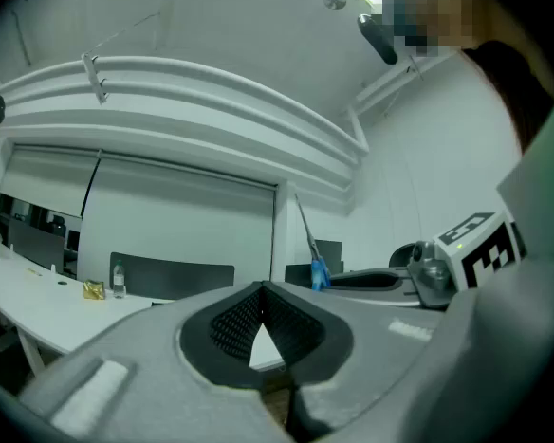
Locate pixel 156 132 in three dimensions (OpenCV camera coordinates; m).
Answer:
(-0.991, -0.732, 0.812)

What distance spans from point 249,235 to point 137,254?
983 mm

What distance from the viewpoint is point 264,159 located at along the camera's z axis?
1316 mm

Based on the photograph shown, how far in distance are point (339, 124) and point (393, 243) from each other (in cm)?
184.4

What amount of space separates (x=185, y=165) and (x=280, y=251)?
117.6 cm

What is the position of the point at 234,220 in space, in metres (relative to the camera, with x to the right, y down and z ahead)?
(-0.387, -0.007, 1.274)

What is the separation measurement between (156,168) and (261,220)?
1.099 m

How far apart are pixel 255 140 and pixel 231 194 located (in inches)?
21.55

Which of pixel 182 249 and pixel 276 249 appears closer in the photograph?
pixel 182 249

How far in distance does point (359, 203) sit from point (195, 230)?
198.2 cm

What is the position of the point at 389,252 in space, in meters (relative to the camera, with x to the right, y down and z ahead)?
(1.313, 0.378, 1.451)

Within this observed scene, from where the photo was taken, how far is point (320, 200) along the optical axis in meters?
1.653

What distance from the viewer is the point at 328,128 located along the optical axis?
99.8 centimetres

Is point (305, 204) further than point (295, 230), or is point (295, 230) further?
point (305, 204)

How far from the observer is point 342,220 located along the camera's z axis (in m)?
1.848

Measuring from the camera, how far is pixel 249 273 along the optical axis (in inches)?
50.09

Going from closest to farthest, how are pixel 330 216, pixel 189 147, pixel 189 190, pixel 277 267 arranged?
pixel 189 147 → pixel 189 190 → pixel 277 267 → pixel 330 216

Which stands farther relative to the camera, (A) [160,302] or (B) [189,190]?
(B) [189,190]

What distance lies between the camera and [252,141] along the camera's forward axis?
1.156m

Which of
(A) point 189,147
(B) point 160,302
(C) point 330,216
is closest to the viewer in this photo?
(B) point 160,302

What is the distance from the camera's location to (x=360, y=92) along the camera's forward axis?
4.505 ft

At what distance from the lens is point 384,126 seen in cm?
155.7

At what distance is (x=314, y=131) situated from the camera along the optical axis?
5.290 feet
